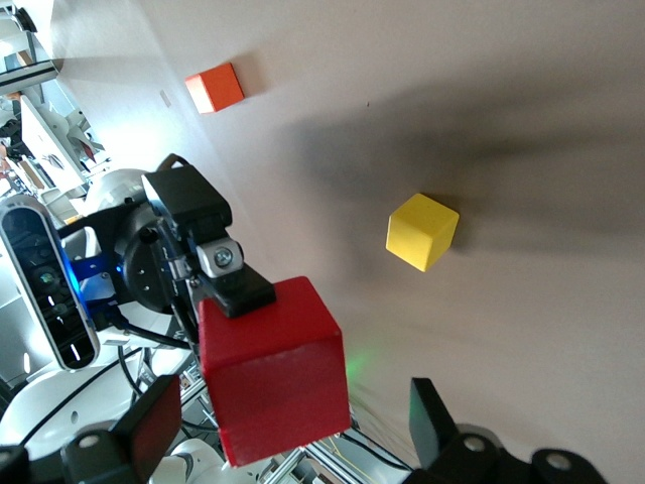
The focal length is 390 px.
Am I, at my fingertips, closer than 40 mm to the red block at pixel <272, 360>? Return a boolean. true
